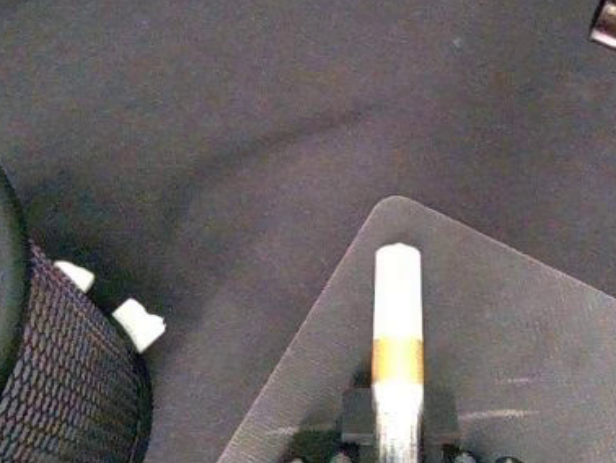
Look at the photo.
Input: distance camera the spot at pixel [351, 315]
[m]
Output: 0.202 m.
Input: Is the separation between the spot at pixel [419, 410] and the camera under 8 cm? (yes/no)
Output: No.
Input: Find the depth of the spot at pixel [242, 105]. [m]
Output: 0.242 m.
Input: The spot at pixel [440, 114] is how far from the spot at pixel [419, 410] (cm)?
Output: 12.3 cm.
